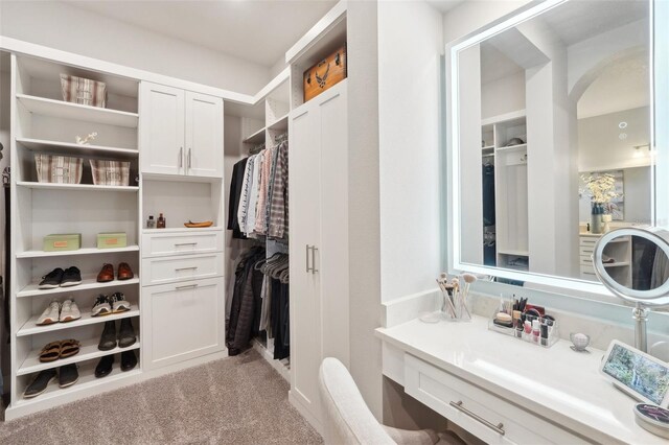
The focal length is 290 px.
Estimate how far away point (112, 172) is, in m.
2.205
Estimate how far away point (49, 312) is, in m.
2.004
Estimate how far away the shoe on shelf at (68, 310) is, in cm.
206.1
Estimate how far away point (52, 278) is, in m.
2.035
